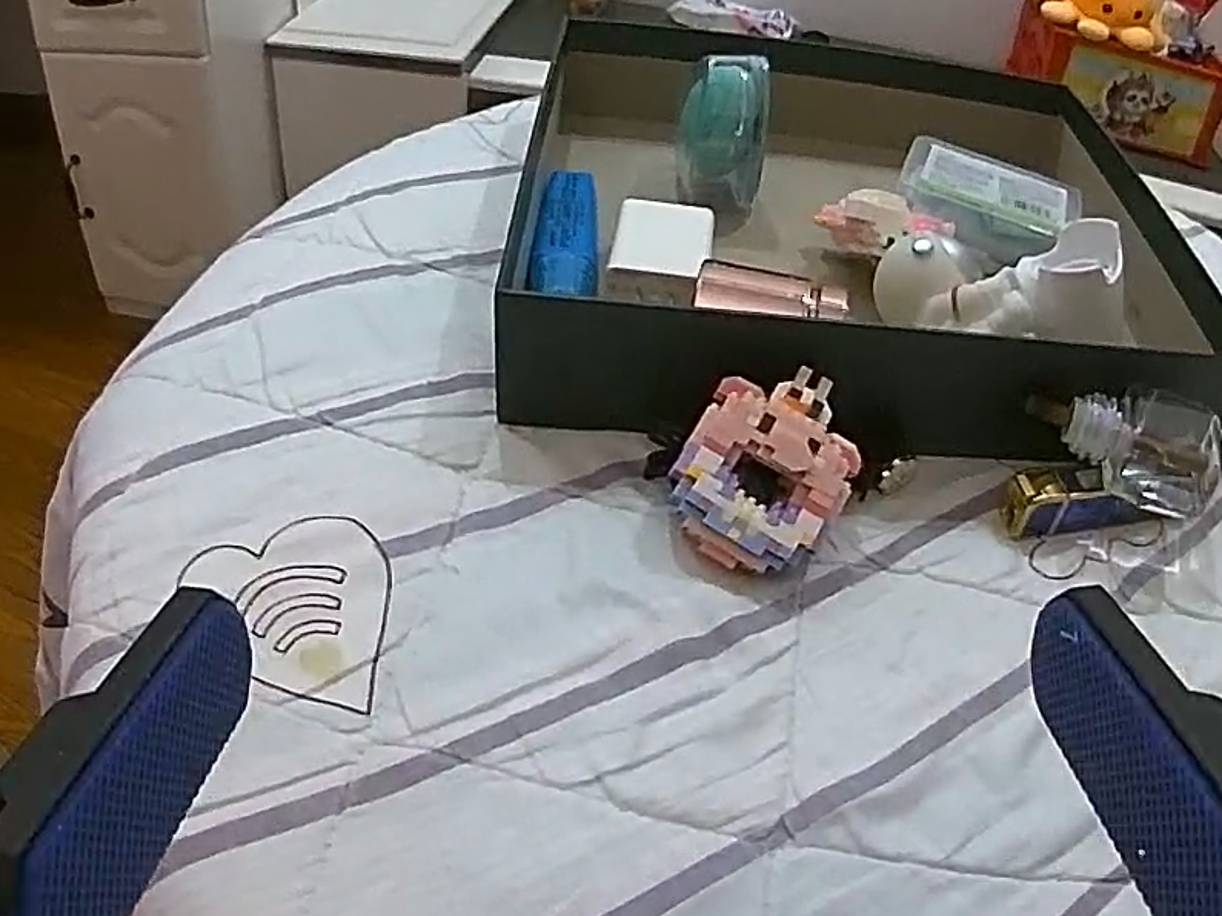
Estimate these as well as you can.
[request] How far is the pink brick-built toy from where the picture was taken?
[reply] 28.6cm
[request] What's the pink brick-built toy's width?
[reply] 5.0cm
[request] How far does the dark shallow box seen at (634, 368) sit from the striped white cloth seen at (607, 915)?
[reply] 16.8cm
